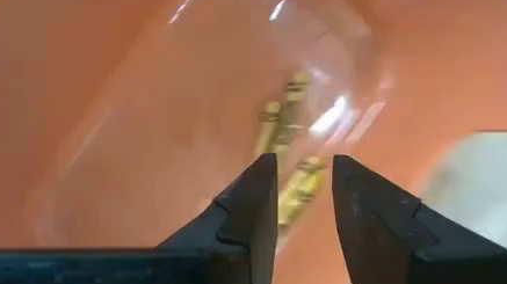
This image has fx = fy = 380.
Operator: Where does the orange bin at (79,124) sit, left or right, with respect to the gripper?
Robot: Left.
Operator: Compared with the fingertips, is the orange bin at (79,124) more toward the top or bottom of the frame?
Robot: Top.
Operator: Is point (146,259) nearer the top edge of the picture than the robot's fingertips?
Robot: No.
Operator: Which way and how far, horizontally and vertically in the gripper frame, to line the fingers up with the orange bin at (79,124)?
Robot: Left: 12.8 centimeters / down: 3.3 centimeters.
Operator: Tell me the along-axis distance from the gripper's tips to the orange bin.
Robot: 11.3 centimeters.
